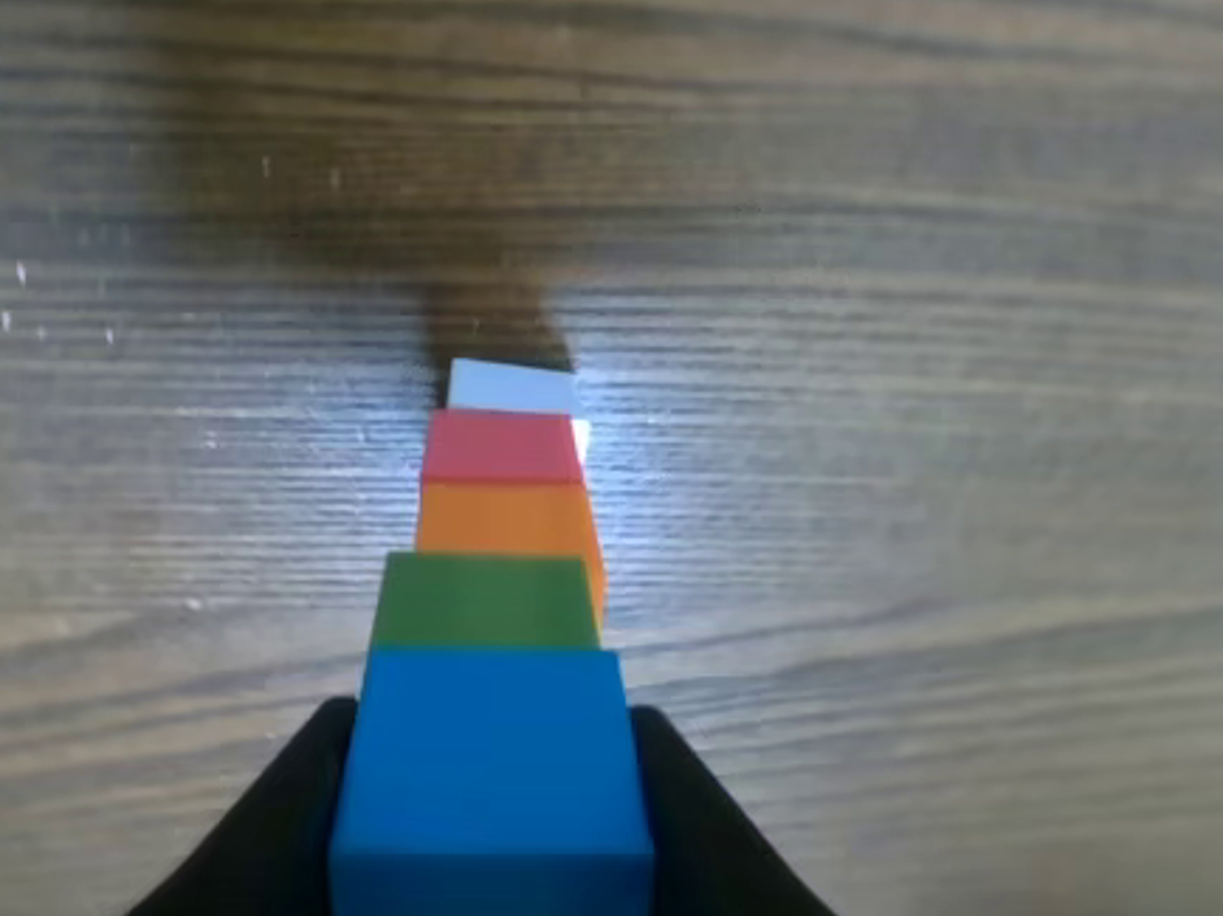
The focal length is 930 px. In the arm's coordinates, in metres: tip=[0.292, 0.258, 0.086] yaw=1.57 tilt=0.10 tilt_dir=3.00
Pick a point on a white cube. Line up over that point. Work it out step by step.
White cube: pixel (511, 390)
Going straight down, the gripper lands at: (489, 752)
Gap right in the picture ~ 0.004 m
Gap up in the picture ~ 0.010 m
Picture right, in the arm's axes = (cos(yaw), sin(yaw)) = (cos(1.57), sin(1.57)) = (0.001, 1.000)
Picture up, in the arm's axes = (-sin(yaw), cos(yaw)) = (-1.000, 0.001)
Move = gap right * picture right + gap up * picture up = 0.004 * (0.001, 1.000) + 0.010 * (-1.000, 0.001) = (-0.010, 0.004) m
Goal = tip + move = (0.292, 0.258) + (-0.010, 0.004) = (0.282, 0.262) m
Distance to move = sqrt((-0.010)**2 + 0.004**2) = 0.011 m
Lined up to begin with (within 0.02 m)? 0.011 < 0.02, so yes
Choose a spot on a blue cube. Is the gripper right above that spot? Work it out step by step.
Blue cube: pixel (491, 770)
Going straight down, the gripper lands at: (489, 752)
Gap right in the picture ~ 0.000 m
Gap up in the picture ~ 0.009 m
Picture right, in the arm's axes = (cos(yaw), sin(yaw)) = (cos(1.57), sin(1.57)) = (0.001, 1.000)
Picture up, in the arm's axes = (-sin(yaw), cos(yaw)) = (-1.000, 0.001)
Move = gap right * picture right + gap up * picture up = 0.000 * (0.001, 1.000) + 0.009 * (-1.000, 0.001) = (-0.009, 0.000) m
Goal = tip + move = (0.292, 0.258) + (-0.009, 0.000) = (0.283, 0.258) m
Distance to move = sqrt((-0.009)**2 + 0.000**2) = 0.009 m
Lined up (within 0.02 m)? 0.009 < 0.02, so yes
